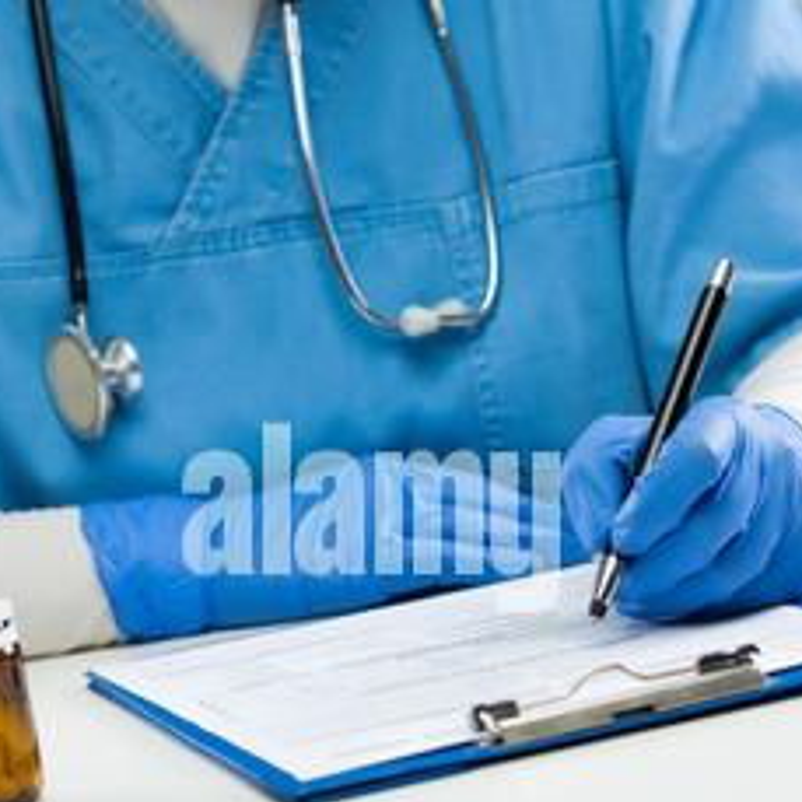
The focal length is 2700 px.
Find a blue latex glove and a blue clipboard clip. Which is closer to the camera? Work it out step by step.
Blue latex glove: at (323, 558), depth ≈ 105.8 cm
Blue clipboard clip: at (621, 702), depth ≈ 84.9 cm
Depths: 84.9 < 105.8
Answer: blue clipboard clip
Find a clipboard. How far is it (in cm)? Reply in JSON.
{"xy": [572, 709], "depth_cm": 84.2}
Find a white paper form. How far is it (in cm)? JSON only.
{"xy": [439, 667], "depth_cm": 90.9}
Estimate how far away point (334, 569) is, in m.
1.056
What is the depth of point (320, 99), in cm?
117.4
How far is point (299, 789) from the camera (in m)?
0.808
